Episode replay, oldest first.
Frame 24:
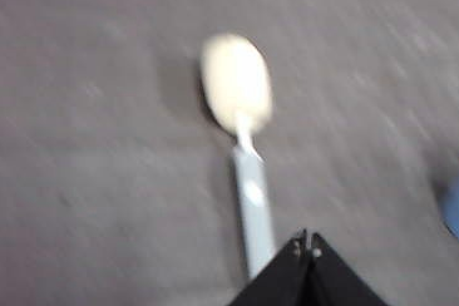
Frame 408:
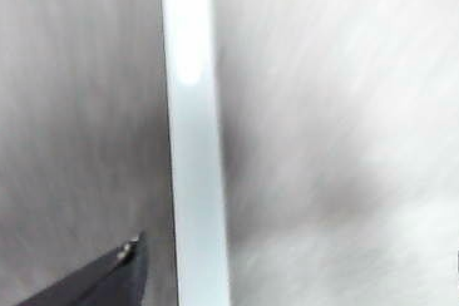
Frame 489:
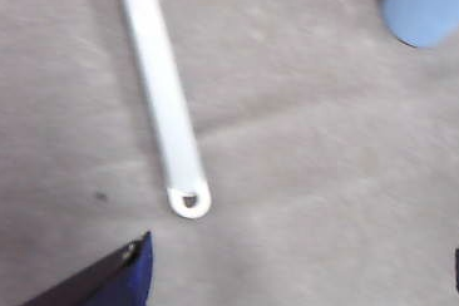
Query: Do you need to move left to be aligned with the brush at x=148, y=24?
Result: yes
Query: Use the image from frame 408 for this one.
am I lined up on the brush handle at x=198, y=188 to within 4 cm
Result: no
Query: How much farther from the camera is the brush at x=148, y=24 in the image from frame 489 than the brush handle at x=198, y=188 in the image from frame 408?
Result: 11.4 cm
